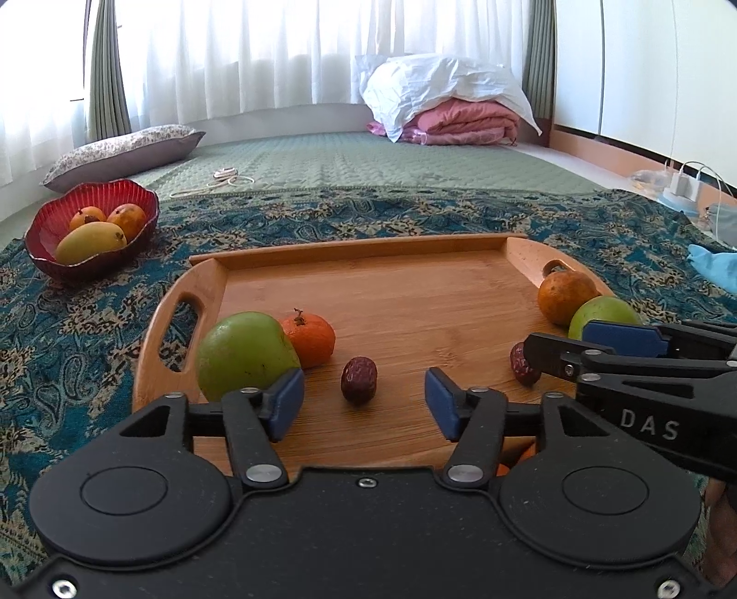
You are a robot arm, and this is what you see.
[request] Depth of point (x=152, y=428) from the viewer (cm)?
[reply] 7.7 cm
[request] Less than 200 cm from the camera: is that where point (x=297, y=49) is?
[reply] yes
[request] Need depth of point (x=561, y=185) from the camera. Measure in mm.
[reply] 781 mm
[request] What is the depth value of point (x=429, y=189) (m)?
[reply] 0.621 m
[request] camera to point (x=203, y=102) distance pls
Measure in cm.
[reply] 134.1 cm
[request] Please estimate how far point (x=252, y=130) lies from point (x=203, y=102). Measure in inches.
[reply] 11.6 in
